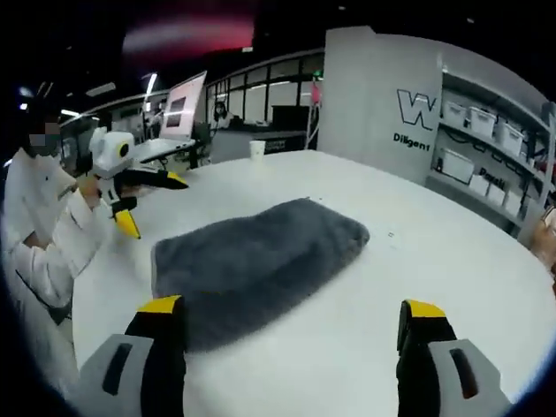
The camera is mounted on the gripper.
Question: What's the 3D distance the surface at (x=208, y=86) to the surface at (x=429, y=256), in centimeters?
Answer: ~770.1 centimeters.

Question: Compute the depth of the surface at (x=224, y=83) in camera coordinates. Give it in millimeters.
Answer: ~5077 millimeters.

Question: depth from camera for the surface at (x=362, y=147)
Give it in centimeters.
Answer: ~234.8 centimeters.

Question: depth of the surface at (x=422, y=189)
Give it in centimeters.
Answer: ~67.4 centimeters.

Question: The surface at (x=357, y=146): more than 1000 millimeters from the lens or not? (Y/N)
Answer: Y.

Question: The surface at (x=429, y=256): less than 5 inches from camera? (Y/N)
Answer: N.

